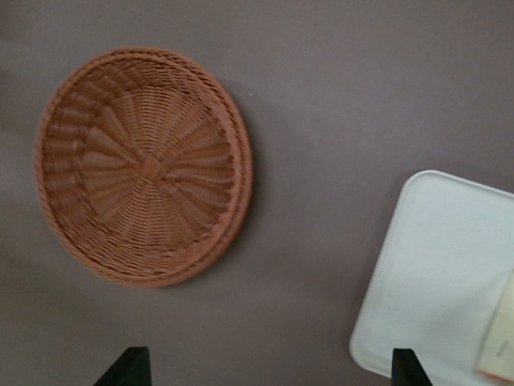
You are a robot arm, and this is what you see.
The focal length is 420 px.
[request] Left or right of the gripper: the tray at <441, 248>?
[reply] Right, judging by the image.
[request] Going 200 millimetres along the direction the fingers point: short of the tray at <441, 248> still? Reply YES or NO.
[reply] YES
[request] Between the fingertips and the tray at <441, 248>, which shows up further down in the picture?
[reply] The fingertips are further down in the picture.
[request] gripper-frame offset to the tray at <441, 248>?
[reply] The gripper should go 183 millimetres right, 40 millimetres down and 346 millimetres forward.
